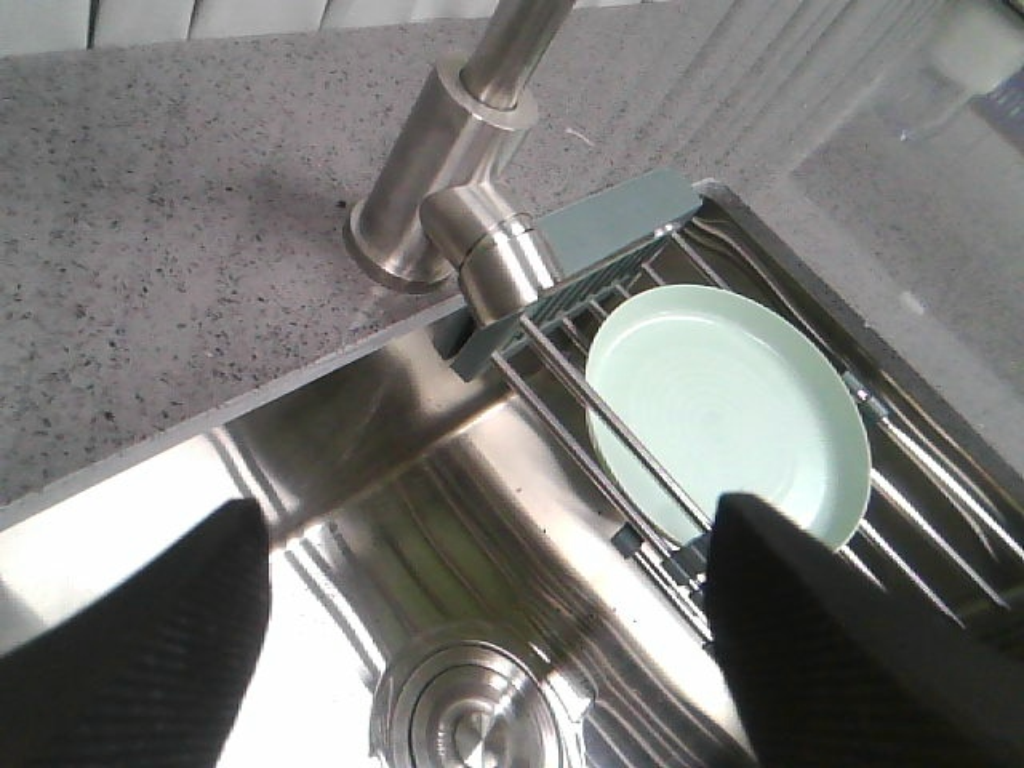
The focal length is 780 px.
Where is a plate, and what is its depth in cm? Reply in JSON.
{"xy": [727, 392], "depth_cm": 49.5}
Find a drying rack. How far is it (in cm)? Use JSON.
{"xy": [951, 544], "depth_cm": 50.4}
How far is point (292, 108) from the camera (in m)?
0.388
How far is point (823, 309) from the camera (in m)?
0.548
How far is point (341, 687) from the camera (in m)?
0.444
